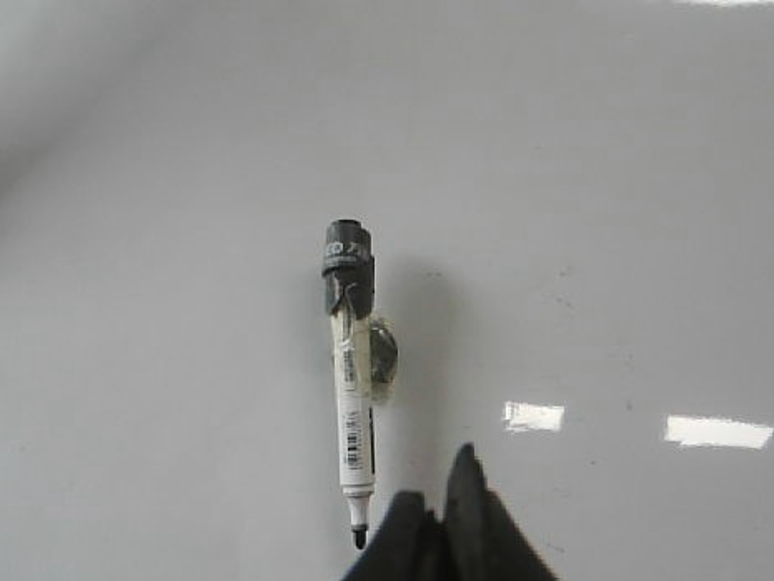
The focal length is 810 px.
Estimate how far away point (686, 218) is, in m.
0.38
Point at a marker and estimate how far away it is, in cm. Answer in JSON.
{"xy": [345, 262], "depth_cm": 34.2}
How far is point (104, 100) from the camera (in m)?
0.39
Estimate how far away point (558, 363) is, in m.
0.37
